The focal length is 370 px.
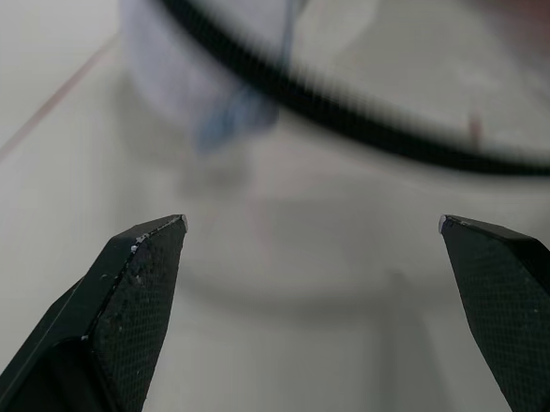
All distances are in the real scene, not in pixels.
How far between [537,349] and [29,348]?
8.3 centimetres

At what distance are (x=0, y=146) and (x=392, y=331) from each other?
0.203 meters

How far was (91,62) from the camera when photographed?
8.00 inches

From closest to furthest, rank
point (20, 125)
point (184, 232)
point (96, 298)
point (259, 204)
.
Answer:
1. point (96, 298)
2. point (184, 232)
3. point (259, 204)
4. point (20, 125)

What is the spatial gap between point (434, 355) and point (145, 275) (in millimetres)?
83

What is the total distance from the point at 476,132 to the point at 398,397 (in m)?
0.097

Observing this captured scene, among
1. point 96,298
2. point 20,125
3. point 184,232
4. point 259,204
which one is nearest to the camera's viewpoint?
point 96,298

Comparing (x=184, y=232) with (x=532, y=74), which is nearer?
(x=184, y=232)

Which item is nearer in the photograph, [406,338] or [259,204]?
[406,338]

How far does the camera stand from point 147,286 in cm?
7.4

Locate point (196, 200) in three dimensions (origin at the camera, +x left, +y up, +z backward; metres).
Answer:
(0.030, 0.002, -0.142)

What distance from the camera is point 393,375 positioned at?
0.343 ft

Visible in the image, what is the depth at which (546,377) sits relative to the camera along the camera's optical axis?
2.38 inches

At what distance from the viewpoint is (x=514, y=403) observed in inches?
2.70

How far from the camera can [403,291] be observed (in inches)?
4.45

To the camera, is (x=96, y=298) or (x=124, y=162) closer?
(x=96, y=298)

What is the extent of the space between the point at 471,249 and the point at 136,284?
0.239ft

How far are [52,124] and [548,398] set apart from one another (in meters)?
0.216

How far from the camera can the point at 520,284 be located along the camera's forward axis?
6.6 centimetres

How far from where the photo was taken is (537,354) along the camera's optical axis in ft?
0.206

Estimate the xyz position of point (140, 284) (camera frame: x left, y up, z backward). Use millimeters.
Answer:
(26, -15, -71)

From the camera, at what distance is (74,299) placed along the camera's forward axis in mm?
62

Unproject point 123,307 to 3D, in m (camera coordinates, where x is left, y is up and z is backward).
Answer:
(0.026, -0.018, -0.064)
